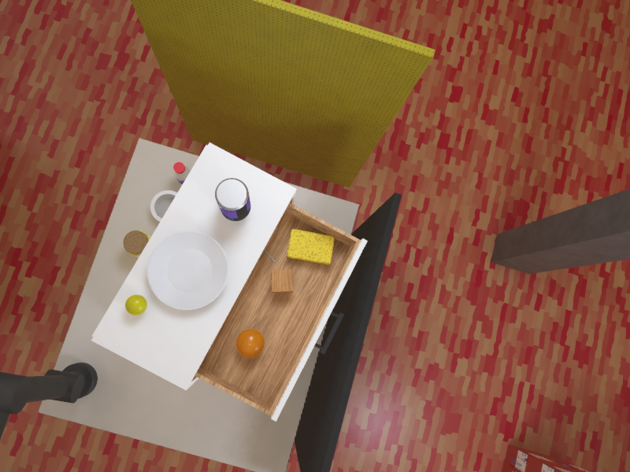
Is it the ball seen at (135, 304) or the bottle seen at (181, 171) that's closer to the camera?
The ball

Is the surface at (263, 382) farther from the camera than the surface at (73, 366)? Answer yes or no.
No

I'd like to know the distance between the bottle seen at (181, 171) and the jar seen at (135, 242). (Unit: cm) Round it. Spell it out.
Twenty-three centimetres

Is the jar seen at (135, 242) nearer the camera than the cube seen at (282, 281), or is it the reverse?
The cube

